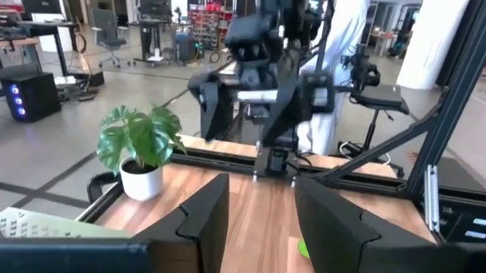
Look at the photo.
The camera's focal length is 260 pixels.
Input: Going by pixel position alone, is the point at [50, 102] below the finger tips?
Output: No.
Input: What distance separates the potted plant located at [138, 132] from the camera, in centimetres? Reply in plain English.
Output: The camera's distance to the potted plant located at [138, 132] comes out to 49.7 cm.
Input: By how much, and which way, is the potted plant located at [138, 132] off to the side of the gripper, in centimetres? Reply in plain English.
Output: The left/right gap between the gripper fingers and the potted plant located at [138, 132] measures 20.5 cm to the left.
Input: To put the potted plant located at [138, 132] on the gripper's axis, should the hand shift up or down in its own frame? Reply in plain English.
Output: In the gripper frame, pointing straight at the potted plant located at [138, 132] requires the gripper to move down.
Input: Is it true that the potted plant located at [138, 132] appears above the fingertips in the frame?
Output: Yes.
